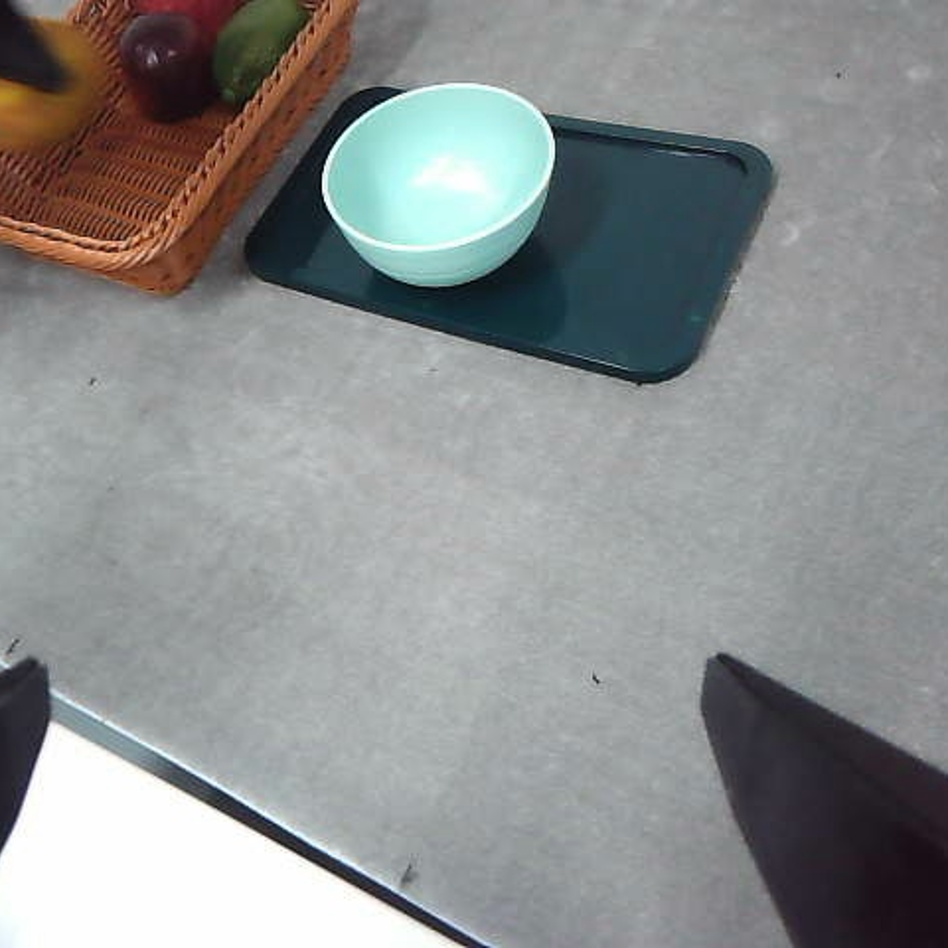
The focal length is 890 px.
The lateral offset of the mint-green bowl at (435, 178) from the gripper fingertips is 3.4 cm right.
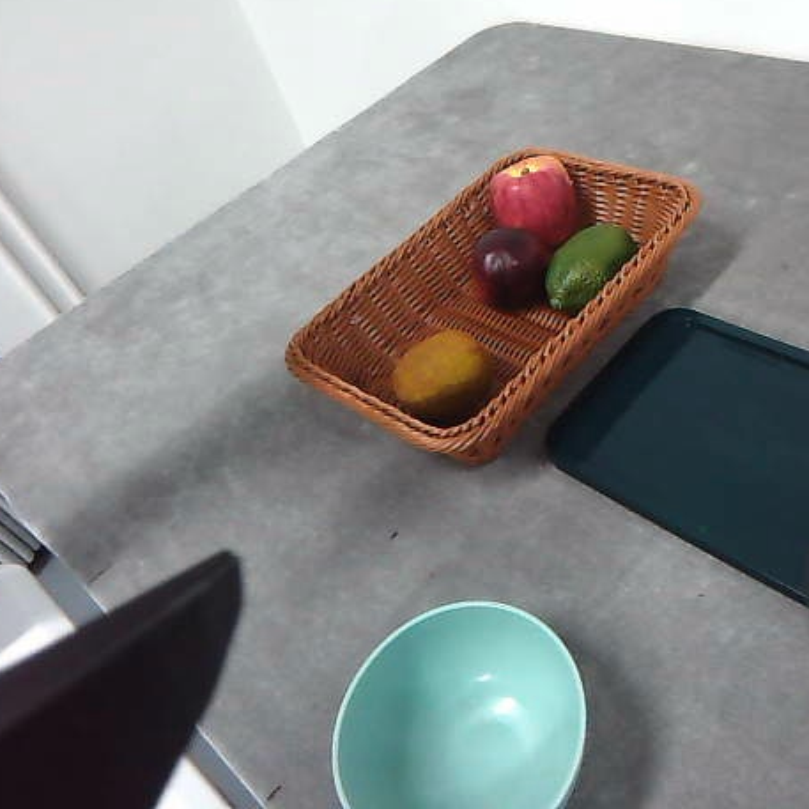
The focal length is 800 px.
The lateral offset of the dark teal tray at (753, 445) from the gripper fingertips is 14.1 cm right.
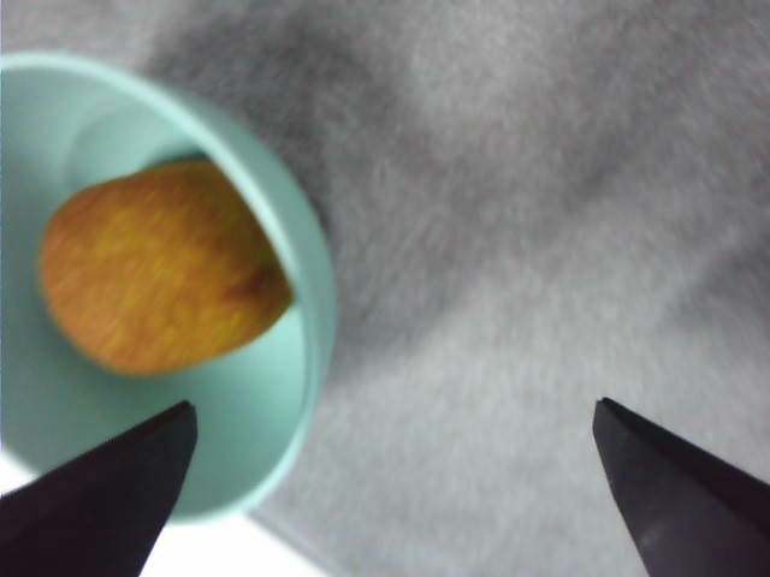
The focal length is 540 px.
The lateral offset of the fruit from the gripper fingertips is 5.7 cm left.
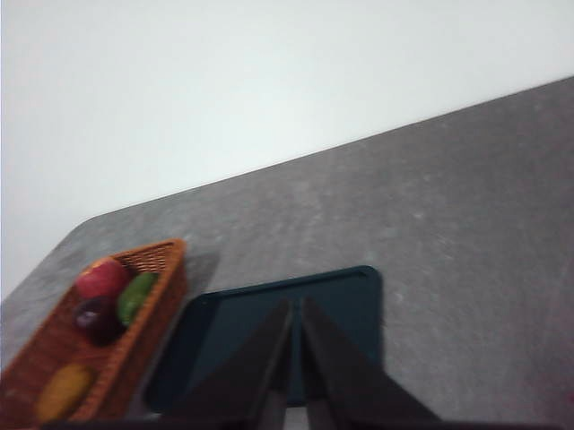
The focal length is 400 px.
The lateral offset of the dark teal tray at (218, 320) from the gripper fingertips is 9.5 cm left.
